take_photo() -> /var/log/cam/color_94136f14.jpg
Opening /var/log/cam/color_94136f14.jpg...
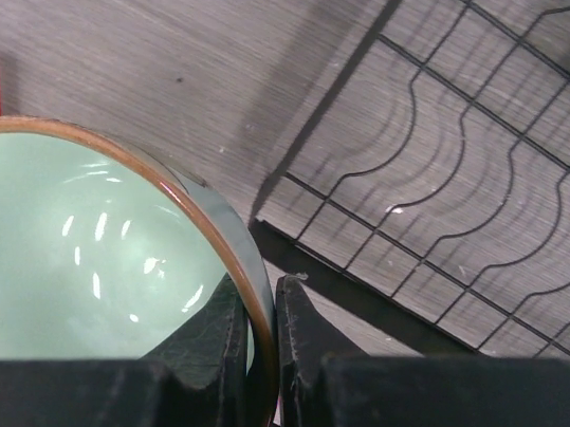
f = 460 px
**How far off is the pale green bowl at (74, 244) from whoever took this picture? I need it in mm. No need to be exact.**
151

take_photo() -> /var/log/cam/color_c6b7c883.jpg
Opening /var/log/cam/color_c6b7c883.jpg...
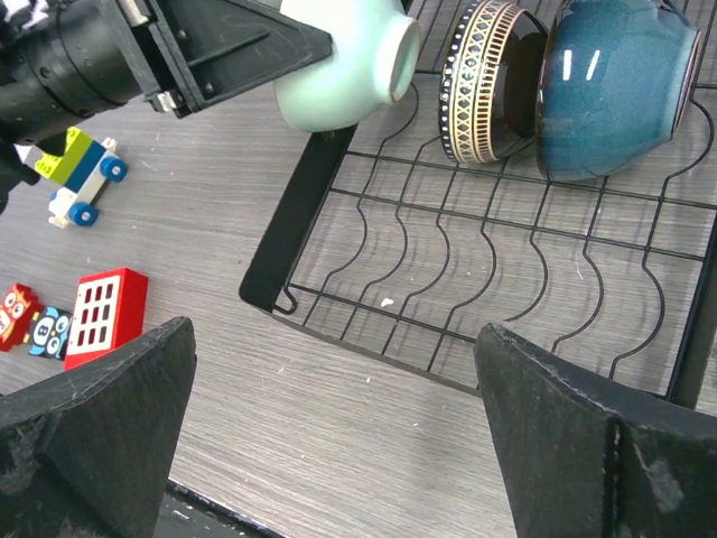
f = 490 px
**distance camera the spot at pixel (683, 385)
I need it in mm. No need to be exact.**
269

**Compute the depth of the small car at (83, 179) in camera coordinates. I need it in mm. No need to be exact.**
547

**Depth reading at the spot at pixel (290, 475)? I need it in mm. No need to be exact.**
372

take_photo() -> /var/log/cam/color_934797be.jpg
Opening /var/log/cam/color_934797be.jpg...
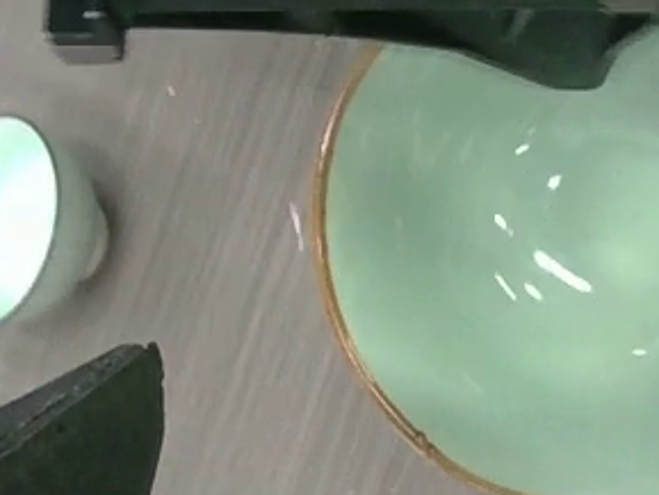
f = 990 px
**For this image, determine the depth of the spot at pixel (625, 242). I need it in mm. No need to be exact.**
225

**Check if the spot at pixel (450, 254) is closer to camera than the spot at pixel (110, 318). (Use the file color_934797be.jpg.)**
yes

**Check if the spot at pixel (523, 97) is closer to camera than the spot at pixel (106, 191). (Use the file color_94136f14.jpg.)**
no

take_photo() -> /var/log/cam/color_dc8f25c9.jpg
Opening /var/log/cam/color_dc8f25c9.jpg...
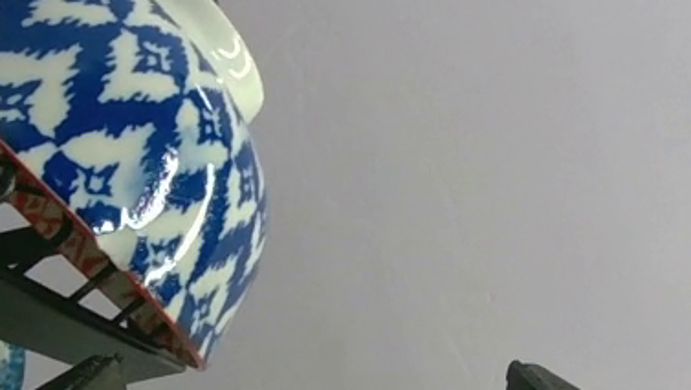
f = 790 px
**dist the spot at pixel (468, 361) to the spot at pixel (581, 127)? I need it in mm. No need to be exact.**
209

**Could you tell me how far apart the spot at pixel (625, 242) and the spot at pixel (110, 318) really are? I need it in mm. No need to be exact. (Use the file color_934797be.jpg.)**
376

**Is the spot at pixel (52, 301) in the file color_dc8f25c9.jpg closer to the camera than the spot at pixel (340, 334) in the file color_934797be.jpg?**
yes

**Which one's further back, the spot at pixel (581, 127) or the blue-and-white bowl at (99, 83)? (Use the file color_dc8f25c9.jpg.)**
spot at pixel (581, 127)

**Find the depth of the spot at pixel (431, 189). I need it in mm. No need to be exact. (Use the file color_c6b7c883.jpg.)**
401

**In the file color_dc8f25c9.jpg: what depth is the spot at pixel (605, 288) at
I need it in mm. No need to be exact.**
622

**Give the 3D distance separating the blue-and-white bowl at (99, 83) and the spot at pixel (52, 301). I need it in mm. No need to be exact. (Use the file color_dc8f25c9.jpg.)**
46

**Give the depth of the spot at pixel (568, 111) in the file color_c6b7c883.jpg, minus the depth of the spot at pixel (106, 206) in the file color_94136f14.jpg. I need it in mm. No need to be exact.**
130

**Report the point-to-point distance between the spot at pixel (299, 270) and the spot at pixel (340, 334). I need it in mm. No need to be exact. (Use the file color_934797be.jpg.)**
245

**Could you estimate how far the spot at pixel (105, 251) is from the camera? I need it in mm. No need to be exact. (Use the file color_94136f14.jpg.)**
153

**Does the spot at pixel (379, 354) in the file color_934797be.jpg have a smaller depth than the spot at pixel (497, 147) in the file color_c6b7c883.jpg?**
yes

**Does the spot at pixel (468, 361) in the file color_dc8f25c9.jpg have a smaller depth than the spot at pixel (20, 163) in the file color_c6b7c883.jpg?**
no

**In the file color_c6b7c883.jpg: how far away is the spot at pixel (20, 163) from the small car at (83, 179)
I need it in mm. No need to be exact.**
283

